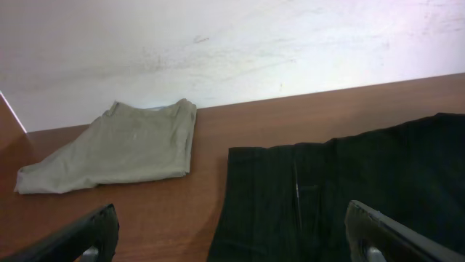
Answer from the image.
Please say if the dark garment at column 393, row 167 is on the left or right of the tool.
Right.
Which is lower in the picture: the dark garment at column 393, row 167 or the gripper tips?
The gripper tips.
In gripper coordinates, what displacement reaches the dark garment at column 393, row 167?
Right: 23.5 centimetres / down: 12.6 centimetres / forward: 21.5 centimetres.
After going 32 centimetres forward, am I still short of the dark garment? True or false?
False.
